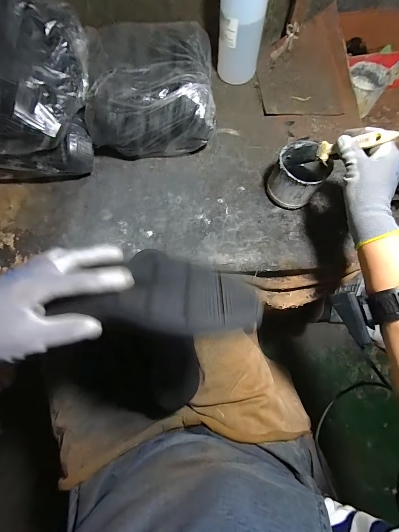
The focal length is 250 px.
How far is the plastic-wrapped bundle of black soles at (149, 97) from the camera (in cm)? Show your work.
Endpoints: (148, 22), (148, 158)
Actual span ≈ 27.5 cm
Span in pixels = 158 − 22 = 136 px
Depth = focal length × actual span ÷ span in pixels = 250 × 27.5 ÷ 136 = 50.6 cm
